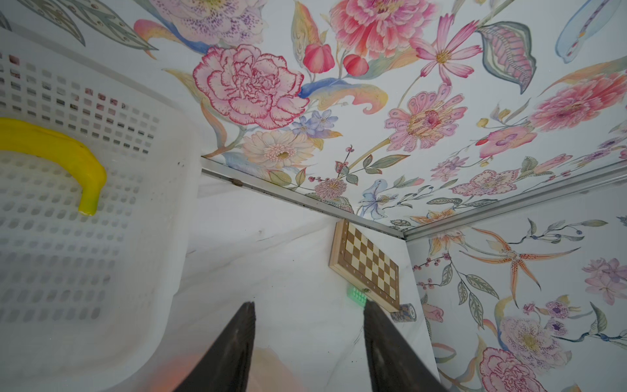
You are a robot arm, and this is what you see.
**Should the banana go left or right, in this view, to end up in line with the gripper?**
right

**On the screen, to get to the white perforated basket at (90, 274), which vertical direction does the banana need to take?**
down

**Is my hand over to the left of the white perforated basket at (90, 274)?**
No

